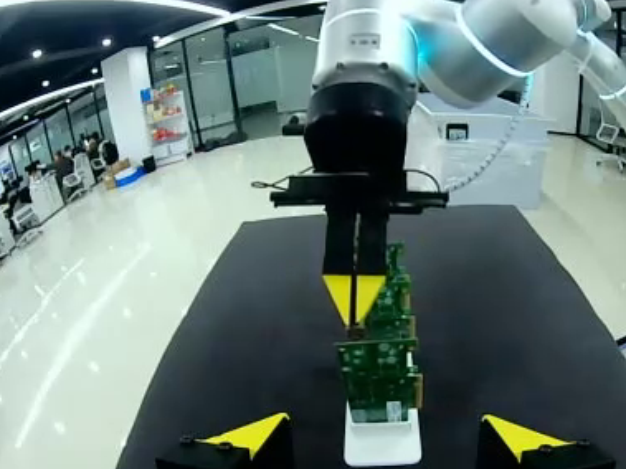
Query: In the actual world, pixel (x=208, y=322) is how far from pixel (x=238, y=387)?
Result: 16.1 centimeters.
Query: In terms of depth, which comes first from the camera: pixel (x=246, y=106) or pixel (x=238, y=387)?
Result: Pixel (x=238, y=387).
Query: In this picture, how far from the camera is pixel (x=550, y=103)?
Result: 426.7 centimeters.
